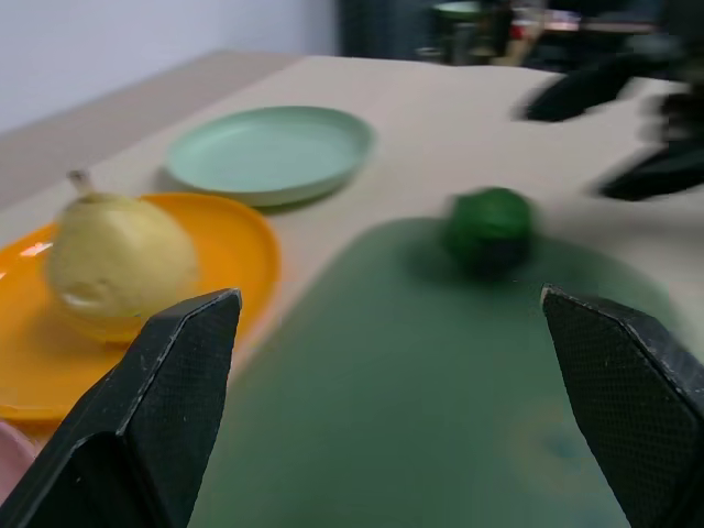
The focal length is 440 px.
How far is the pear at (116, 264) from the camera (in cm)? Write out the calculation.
Real size: about 7.0 cm
Edges: (86, 330), (146, 202)
Size in pixels = sqrt((146 - 86)^2 + (330 - 202)^2) = 141 px
Depth = focal length * real size / size in pixels = 440 * 7.0 / 141 = 21.8 cm
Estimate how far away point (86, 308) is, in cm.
20.5
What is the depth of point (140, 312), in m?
0.214
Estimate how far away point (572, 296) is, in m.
0.090
